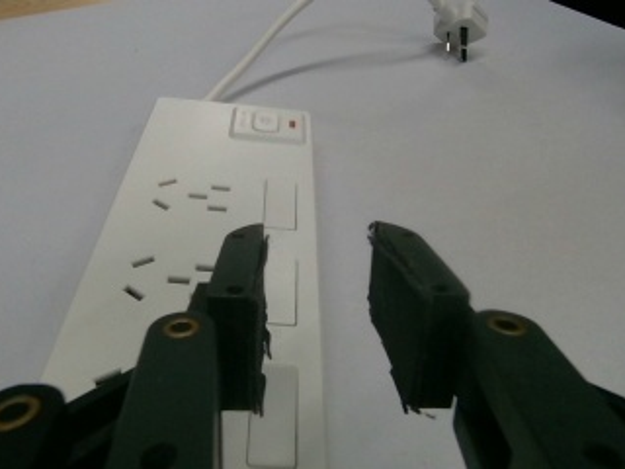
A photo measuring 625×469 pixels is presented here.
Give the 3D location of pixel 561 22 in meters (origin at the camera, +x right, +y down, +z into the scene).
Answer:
(0.261, -0.223, 0.467)

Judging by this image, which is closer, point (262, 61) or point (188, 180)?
point (188, 180)

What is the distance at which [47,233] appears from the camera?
0.182 meters

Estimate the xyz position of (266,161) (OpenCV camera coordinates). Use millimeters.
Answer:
(-22, -35, 201)

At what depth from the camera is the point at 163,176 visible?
0.599 ft

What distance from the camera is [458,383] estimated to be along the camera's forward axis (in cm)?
7.7

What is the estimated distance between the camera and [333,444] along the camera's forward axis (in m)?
0.143

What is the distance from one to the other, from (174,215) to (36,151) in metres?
0.112

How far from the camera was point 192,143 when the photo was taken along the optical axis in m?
0.201

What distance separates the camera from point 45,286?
0.539 ft

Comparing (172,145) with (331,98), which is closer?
(172,145)

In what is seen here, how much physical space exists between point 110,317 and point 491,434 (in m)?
0.115

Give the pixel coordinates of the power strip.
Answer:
(194, 284)

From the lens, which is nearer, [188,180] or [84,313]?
[84,313]

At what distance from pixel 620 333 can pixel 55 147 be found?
29.1 cm

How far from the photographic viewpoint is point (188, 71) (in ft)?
0.966

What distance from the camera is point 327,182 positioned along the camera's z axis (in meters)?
0.235

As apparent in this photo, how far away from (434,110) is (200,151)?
0.596 feet
